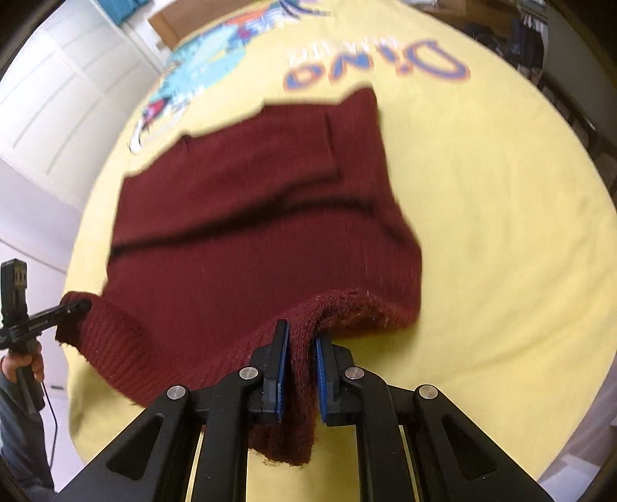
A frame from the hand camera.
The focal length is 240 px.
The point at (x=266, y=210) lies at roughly 253 mm from the camera.
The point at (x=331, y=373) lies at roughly 78 mm from the camera.
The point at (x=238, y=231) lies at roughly 261 mm from the camera.
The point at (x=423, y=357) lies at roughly 172 mm from the camera.
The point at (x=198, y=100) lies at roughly 464 mm from the camera.
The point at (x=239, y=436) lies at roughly 49 mm from the camera.
